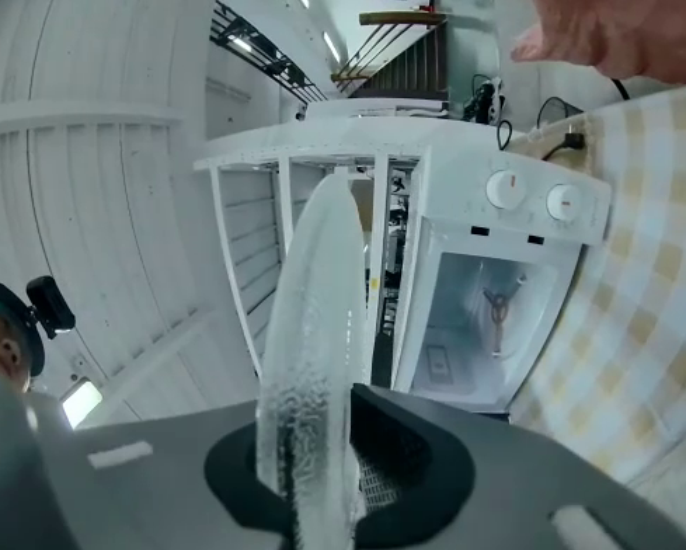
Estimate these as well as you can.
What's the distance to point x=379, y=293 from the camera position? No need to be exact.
~40 inches
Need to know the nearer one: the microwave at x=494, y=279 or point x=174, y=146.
The microwave at x=494, y=279
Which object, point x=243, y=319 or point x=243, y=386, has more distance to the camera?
Point x=243, y=386
